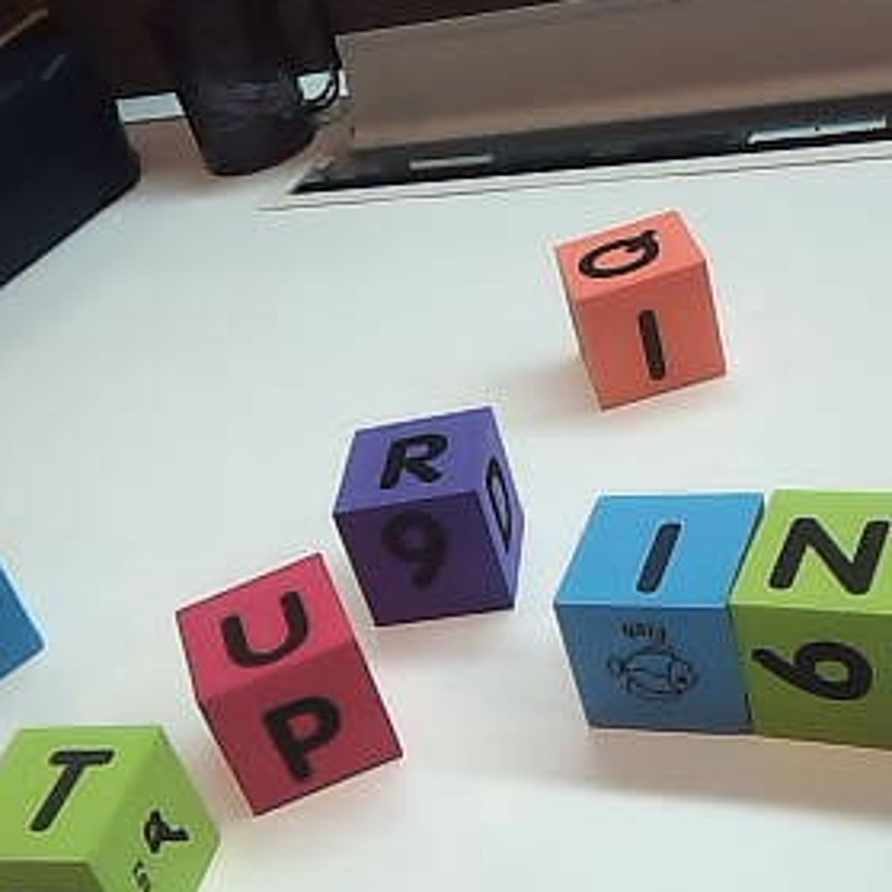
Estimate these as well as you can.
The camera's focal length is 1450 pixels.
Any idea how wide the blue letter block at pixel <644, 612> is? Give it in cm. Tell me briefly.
Close to 4.9 centimeters.
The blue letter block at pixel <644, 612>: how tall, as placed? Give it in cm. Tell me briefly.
It stands 5.0 centimeters high.
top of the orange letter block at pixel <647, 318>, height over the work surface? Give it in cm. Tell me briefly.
It reaches 5.0 centimeters.
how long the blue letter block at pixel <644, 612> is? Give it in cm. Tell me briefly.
around 6.9 centimeters
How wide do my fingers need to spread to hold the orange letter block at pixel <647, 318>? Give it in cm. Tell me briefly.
I'd estimate 5.2 centimeters.
